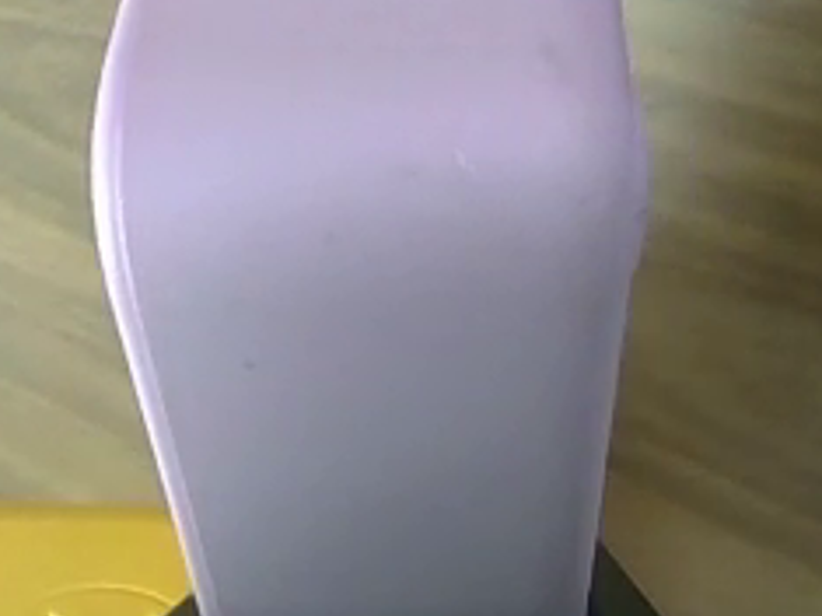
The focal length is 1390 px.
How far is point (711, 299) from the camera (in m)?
0.173
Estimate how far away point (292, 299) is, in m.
0.075
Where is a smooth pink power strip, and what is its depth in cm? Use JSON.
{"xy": [369, 134], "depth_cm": 7.0}
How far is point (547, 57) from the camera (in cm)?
7.3
